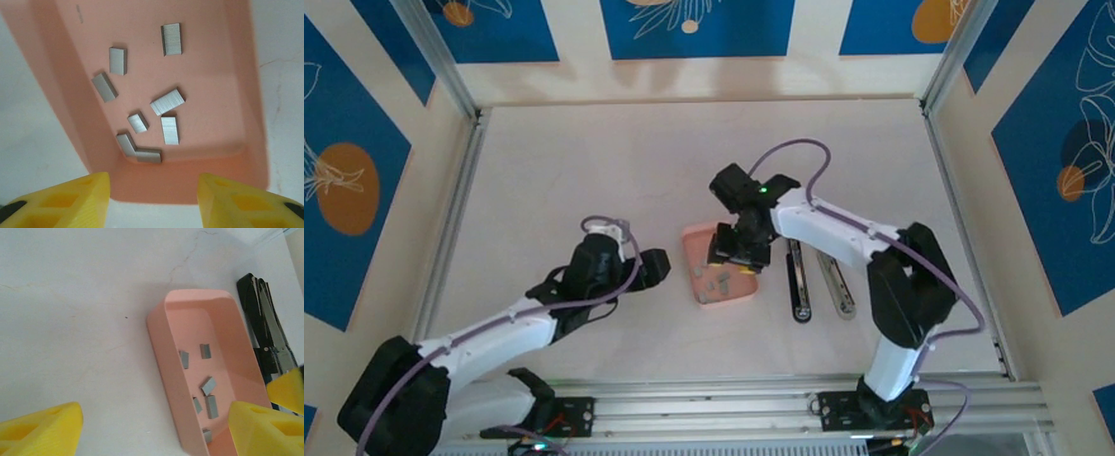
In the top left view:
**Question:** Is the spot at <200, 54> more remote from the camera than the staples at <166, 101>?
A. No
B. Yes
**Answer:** A.

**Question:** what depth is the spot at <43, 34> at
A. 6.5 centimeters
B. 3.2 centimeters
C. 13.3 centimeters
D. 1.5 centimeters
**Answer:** C.

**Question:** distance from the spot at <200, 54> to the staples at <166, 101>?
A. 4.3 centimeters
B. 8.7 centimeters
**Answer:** A.

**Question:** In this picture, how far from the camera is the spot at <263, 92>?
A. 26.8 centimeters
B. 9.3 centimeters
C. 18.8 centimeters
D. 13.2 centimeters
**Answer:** D.

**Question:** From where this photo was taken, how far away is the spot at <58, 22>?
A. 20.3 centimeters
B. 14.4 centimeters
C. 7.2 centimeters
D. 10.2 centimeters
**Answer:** B.

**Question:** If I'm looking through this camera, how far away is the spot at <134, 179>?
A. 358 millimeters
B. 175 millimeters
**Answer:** B.

